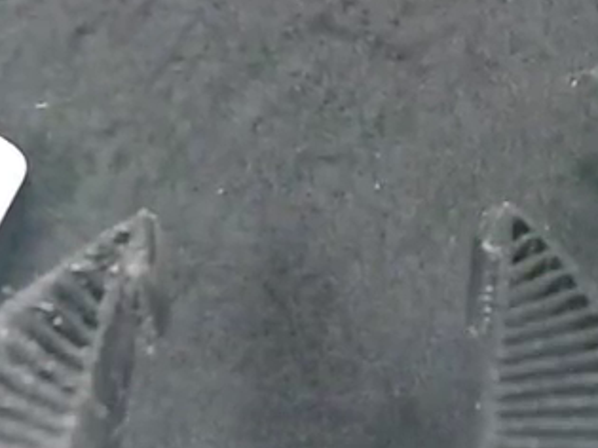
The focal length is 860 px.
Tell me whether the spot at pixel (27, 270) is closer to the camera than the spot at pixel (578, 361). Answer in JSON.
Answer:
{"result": false}
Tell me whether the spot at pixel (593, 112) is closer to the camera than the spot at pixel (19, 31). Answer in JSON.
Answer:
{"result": false}
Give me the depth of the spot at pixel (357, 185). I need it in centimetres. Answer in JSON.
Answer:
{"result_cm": 16.7}
